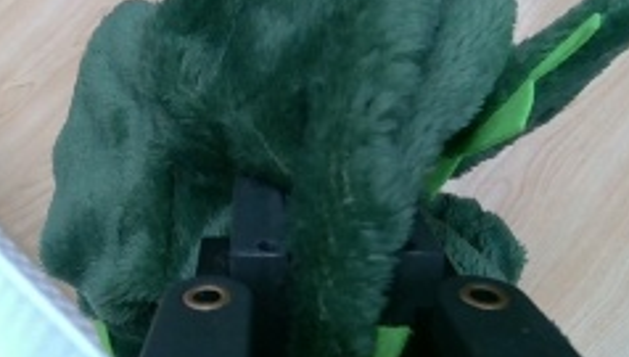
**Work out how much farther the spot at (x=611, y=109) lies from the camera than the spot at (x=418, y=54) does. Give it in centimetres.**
28.2

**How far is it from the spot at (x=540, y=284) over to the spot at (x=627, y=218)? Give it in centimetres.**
6.3

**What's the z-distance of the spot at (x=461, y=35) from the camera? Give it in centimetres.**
8.2

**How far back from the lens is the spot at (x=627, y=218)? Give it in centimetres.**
33.6

